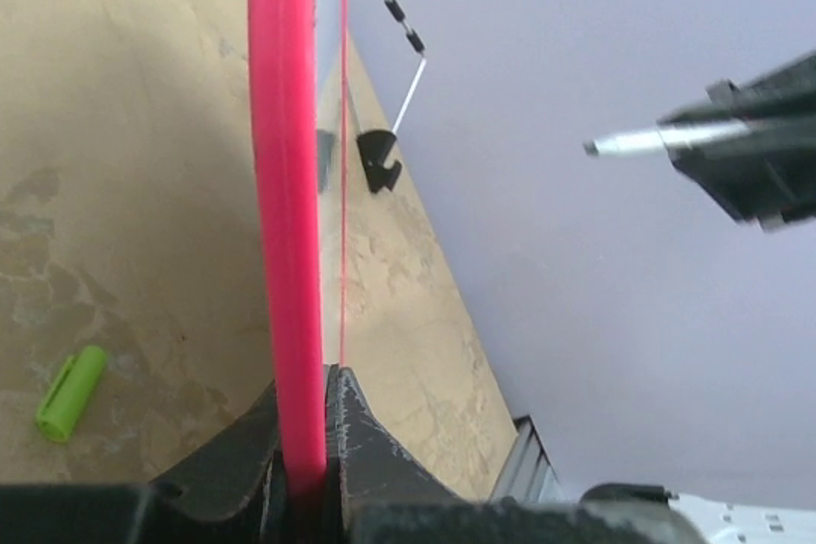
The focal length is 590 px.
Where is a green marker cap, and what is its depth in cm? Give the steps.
Pixel: (61, 408)
Edges: (46, 438), (93, 347)
Size in the image = √((93 − 46)² + (438 − 347)²) = 102 px
Real size ≈ 4.2 cm
Depth = focal length × real size / size in the image = 590 × 4.2 / 102 = 24.3 cm
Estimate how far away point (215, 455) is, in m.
0.087
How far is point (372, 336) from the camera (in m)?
0.493
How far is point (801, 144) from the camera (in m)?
0.231
